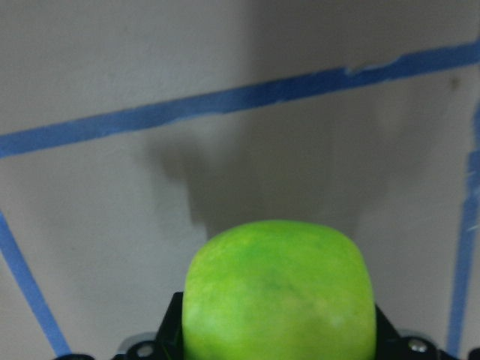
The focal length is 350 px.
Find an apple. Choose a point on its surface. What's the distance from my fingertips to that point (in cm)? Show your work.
Where the fingertips would meet: pixel (268, 306), depth ≈ 16.0 cm
Apple: pixel (279, 289), depth ≈ 12.9 cm
Forward = object depth - fingertip depth = 12.9 - 16.0 = -3.1 cm
Right of the fingertips ≈ 0.1 cm
Down from the fingertips ≈ -1.8 cm
Distance = sqrt(forward^2 + right^2 + down^2) = sqrt((-3.1)^2 + 0.1^2 + (-1.8)^2) = 3.6 cm
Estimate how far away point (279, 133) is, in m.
0.162
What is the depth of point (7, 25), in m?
0.137
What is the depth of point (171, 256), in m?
0.187
